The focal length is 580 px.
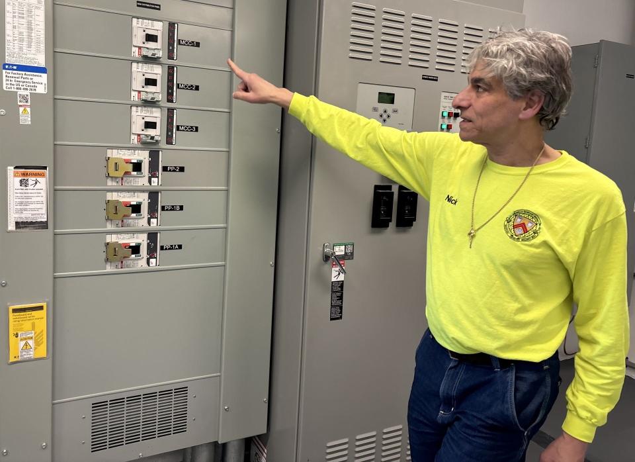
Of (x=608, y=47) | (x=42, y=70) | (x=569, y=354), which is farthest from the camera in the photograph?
(x=569, y=354)

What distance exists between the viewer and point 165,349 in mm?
2188

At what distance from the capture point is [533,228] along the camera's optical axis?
55.2 inches

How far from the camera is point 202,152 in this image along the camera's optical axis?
211 cm

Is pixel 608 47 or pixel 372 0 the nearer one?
pixel 372 0

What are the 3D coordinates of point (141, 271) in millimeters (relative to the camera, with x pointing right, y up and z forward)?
(-637, -145, 2086)

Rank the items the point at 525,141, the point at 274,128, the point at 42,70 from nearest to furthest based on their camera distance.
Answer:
the point at 525,141 < the point at 42,70 < the point at 274,128

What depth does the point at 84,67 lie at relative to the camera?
187cm

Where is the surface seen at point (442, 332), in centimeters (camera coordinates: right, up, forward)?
(34, -27, 156)

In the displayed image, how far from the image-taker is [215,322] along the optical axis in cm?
226

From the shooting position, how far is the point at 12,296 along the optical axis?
73.5 inches

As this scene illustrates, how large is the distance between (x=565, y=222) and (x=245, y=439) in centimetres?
184

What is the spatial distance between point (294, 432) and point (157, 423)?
529 millimetres

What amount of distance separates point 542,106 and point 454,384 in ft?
2.43

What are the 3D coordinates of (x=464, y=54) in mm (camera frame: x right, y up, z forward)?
(585, 704, 2305)

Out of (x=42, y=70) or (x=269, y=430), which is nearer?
(x=42, y=70)

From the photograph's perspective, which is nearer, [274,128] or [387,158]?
[387,158]

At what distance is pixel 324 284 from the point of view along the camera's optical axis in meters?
2.16

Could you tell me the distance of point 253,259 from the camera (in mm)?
2264

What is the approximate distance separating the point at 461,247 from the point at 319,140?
756mm

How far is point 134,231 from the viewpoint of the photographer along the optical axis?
6.72 feet

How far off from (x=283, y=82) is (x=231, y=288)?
32.3 inches

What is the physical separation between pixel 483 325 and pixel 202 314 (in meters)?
1.16
